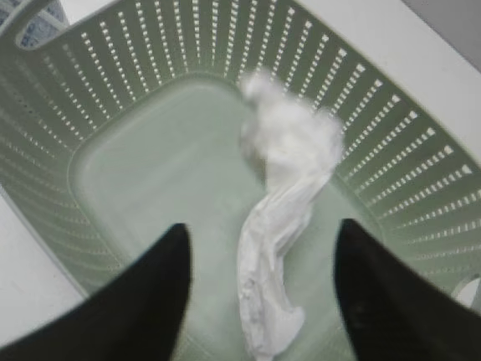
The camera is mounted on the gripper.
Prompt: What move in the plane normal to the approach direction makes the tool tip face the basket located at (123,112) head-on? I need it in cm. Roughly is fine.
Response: 8 cm to the left, then 0 cm up

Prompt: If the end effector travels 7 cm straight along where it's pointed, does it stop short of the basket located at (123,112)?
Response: yes

